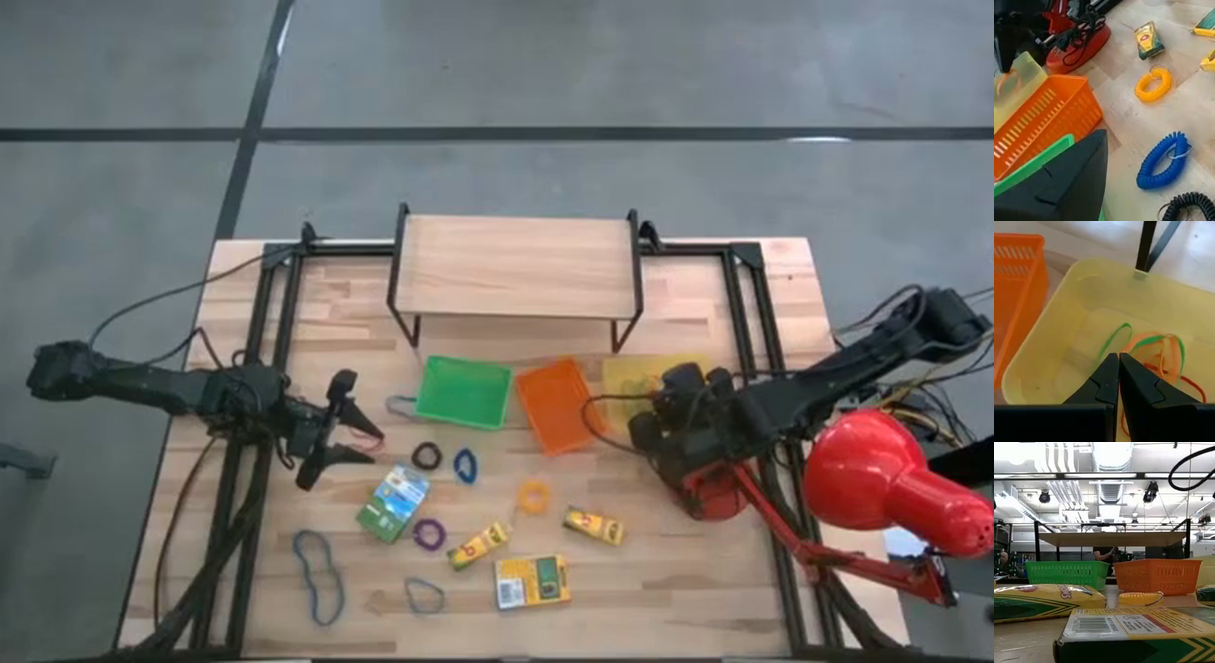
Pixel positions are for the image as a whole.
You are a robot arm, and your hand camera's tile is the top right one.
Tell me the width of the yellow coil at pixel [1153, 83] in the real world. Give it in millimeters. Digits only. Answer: 51
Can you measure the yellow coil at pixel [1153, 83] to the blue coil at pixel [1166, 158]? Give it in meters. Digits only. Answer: 0.13
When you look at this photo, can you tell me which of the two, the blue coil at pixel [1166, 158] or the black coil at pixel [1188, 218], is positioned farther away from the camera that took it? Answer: blue coil
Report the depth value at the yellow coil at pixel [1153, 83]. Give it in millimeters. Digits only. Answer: 387
